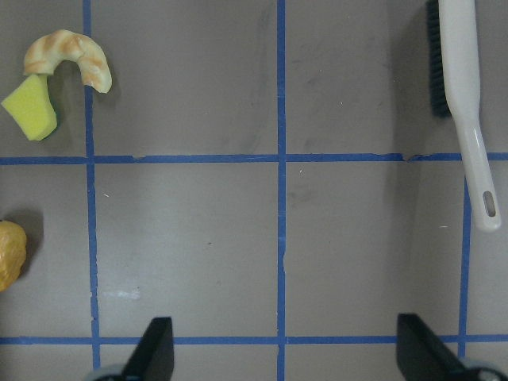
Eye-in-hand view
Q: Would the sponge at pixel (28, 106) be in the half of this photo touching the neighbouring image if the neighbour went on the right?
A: No
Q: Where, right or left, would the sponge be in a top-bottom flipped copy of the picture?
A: Left
